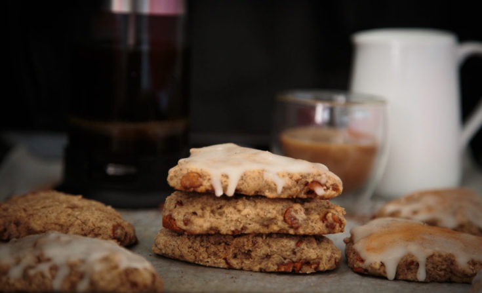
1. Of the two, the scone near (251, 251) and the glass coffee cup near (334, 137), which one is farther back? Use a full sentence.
Between the scone near (251, 251) and the glass coffee cup near (334, 137), the one lying at greater depth is the glass coffee cup.
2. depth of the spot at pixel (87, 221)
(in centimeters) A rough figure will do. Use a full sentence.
Seen from the camera, the spot at pixel (87, 221) lies at a depth of 52 centimeters.
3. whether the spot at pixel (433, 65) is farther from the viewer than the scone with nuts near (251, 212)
yes
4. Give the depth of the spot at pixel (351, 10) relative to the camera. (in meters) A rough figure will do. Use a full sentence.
The distance from the camera to the spot at pixel (351, 10) is 0.81 meters.
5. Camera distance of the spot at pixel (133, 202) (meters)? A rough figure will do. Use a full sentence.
From where the picture was taken, the spot at pixel (133, 202) is about 0.62 meters away.
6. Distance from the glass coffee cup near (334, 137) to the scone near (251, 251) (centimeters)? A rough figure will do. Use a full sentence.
The distance of the scone near (251, 251) from the glass coffee cup near (334, 137) is about 16 centimeters.
